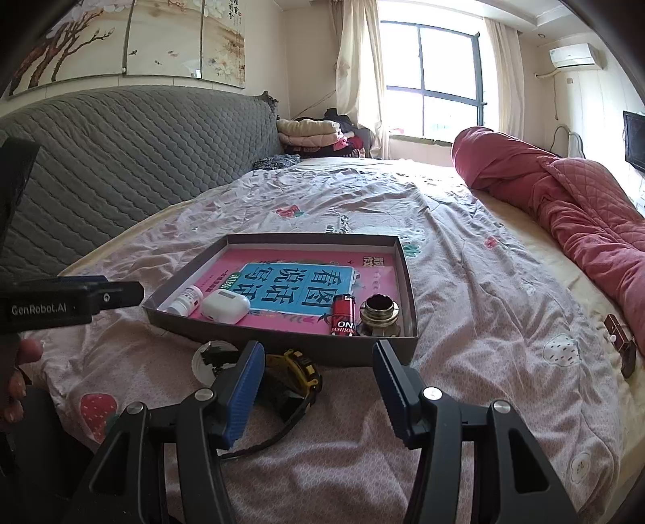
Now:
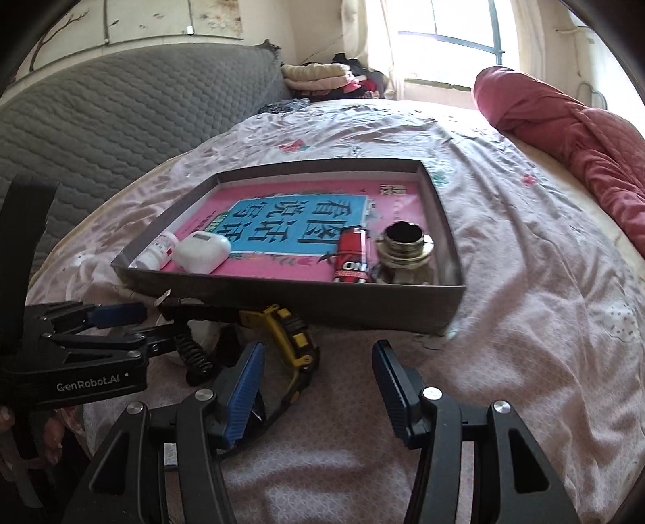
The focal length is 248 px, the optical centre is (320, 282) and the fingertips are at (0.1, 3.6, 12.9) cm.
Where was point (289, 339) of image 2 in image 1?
[302, 369]
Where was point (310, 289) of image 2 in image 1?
[314, 340]
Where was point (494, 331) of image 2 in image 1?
[441, 365]
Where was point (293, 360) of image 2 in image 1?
[306, 382]
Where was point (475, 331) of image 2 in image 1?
[426, 365]
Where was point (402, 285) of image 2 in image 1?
[376, 338]
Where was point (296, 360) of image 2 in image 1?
[307, 383]
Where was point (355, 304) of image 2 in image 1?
[345, 350]
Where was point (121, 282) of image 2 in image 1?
[150, 321]
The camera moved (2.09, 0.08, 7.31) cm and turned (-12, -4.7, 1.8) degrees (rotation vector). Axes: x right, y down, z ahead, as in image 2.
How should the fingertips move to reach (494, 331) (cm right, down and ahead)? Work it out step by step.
In image 1: (441, 365)
Lens distortion: too large to triangulate
Estimated depth ~ 11.9 cm
Right of the camera ~ 10.4 cm
Down from the camera ~ 2.9 cm
Offset = (right, down, depth) - fingertips = (10.4, 2.9, 11.9) - (0.1, 3.6, 12.9) = (10.3, -0.7, -1.0) cm
If I closed now, would that point be between the fingertips? no
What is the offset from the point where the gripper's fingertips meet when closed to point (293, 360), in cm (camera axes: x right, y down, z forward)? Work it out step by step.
In image 1: (306, 382)
Lens distortion: small
With the camera's turn undone = (306, 382) rotated by (12, 4.7, -1.8) degrees = (329, 326)
Disparity in x = 329 - 293 = 36 px
Pixels from centre = 329 - 320 = 9 px
Depth = (focal length * move right - pixels from centre * move ahead) / disparity = (248 * 2.09 - 9 * 7.31) / 36 = (518.32 - 65.79) / 36 = 452.53 / 36 = 12.6 cm
Right of the camera ~ -1.4 cm
Down from the camera ~ 4.2 cm
Offset = (right, down, depth) - fingertips = (-1.4, 4.2, 12.6) - (0.1, 3.6, 12.9) = (-1.5, 0.6, -0.3) cm
If I closed now, would that point be between the fingertips? yes
